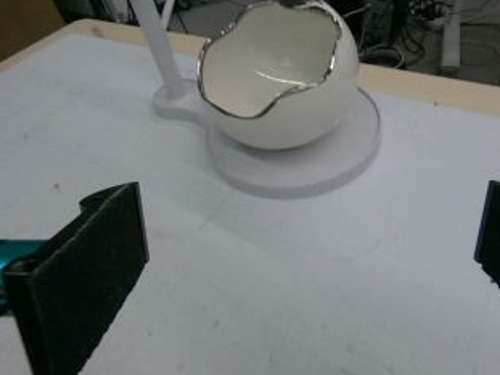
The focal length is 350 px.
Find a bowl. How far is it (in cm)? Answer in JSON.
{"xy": [278, 65], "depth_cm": 33.8}
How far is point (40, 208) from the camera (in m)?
0.32
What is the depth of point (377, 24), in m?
1.60
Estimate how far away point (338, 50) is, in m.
0.24
